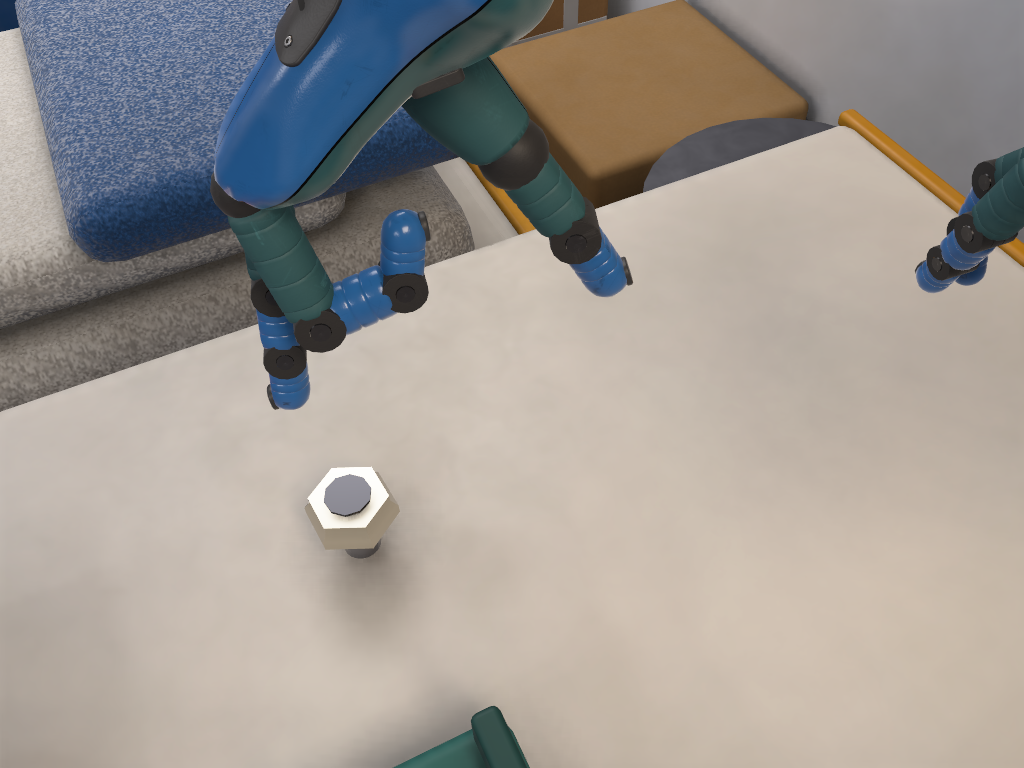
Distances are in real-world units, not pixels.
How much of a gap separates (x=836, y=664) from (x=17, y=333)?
961 millimetres

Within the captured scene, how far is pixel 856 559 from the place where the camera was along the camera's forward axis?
1.784ft

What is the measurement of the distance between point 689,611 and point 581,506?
3.72 inches

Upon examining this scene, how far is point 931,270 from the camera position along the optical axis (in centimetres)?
36.6

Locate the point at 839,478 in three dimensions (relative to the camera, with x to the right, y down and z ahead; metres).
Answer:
(0.214, 0.062, 0.581)

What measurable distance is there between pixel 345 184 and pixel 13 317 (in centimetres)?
41.0

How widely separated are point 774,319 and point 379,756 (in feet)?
1.360

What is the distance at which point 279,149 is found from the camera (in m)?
0.224

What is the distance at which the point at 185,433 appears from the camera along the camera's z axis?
2.025ft

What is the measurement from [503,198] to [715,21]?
0.738 meters

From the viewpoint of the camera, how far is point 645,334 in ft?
2.180

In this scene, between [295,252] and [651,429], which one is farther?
[651,429]

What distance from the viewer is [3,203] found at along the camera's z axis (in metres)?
1.049

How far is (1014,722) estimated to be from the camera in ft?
1.577

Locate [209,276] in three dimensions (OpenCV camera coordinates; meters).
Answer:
(-0.374, -0.133, 1.098)

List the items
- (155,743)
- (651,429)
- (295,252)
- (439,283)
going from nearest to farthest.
(295,252), (155,743), (651,429), (439,283)

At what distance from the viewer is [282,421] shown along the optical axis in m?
0.622

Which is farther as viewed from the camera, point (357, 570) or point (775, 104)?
point (775, 104)

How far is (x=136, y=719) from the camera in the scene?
19.44 inches

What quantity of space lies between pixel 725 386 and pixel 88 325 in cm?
78.3

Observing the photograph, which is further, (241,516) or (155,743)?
(241,516)

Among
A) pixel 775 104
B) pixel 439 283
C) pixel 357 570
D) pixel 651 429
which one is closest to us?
pixel 357 570

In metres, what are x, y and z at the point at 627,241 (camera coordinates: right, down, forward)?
(0.095, -0.117, 0.729)
